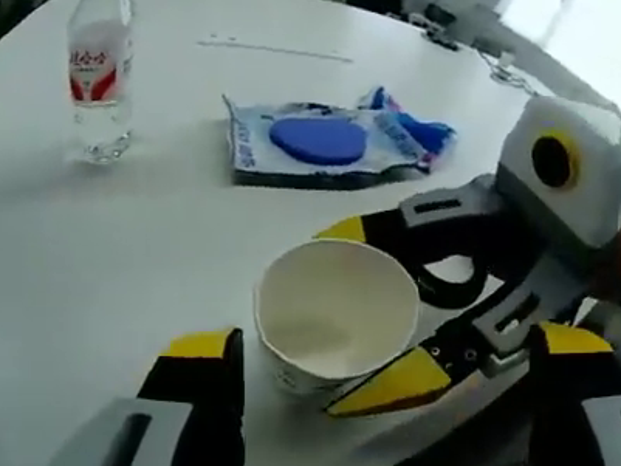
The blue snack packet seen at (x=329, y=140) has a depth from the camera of 336 mm.
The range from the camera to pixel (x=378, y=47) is 688 mm.
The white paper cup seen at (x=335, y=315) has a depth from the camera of 158 mm.
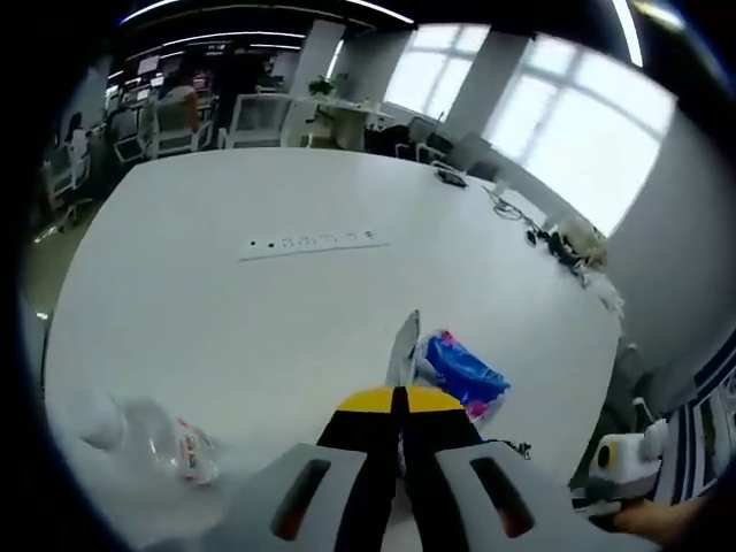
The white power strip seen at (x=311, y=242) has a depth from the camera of 412 mm.
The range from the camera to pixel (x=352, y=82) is 3977 mm.
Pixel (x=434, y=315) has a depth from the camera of 388 mm.
